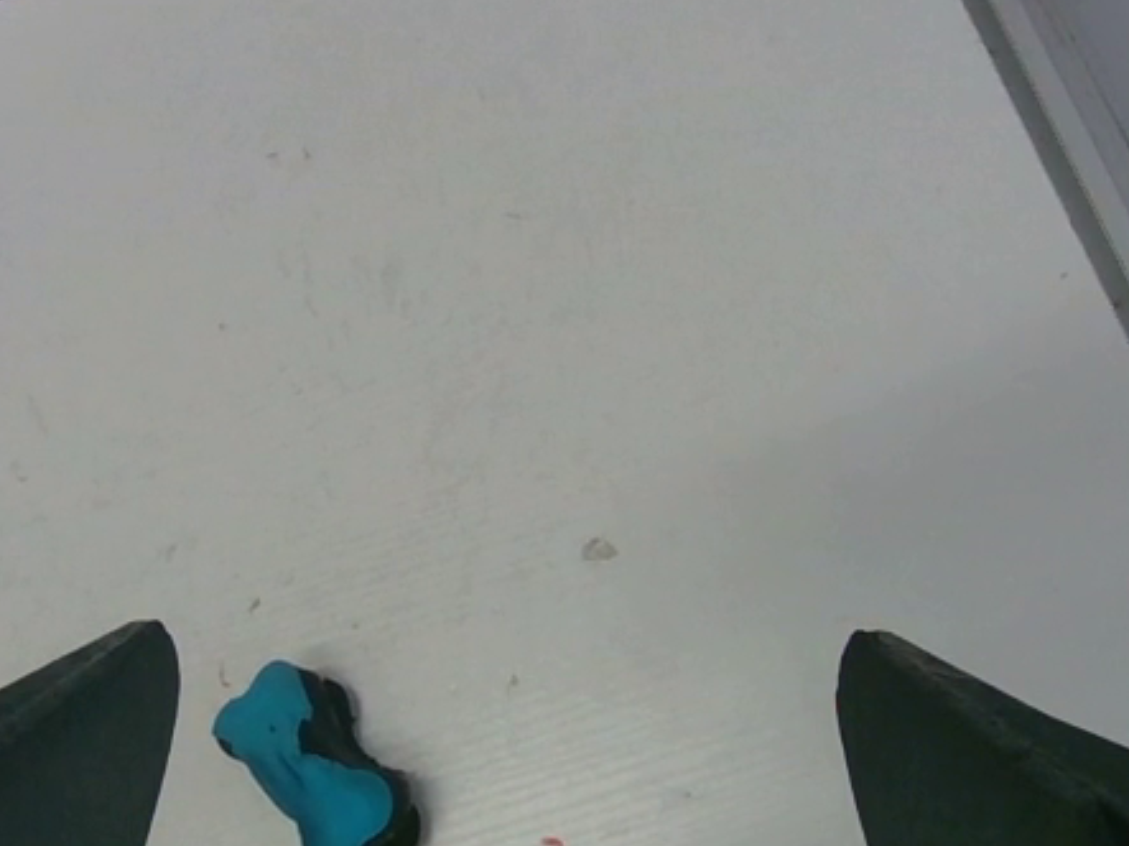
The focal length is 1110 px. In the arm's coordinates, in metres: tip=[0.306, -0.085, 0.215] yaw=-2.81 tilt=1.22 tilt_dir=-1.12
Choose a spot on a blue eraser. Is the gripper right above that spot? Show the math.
Blue eraser: at (284, 730)
Going straight down, the gripper lands at: (727, 787)
Offset right in the image: about -0.142 m
Offset up in the image: about 0.019 m
Image right, in the arm's axes = (cos(yaw), sin(yaw)) = (cos(-2.81), sin(-2.81)) = (-0.946, -0.326)
Image up, in the arm's axes = (-sin(yaw), cos(yaw)) = (0.326, -0.946)
Move = offset right * image right + offset up * image up = -0.142 * (-0.946, -0.326) + 0.019 * (0.326, -0.946) = (0.141, 0.028) m
Target = tip + move = (0.306, -0.085) + (0.141, 0.028) = (0.447, -0.057) m
Distance to move = sqrt(0.141^2 + 0.028^2) = 0.144 m
Lined up (within 0.02 m)? 0.144 >= 0.02, so no
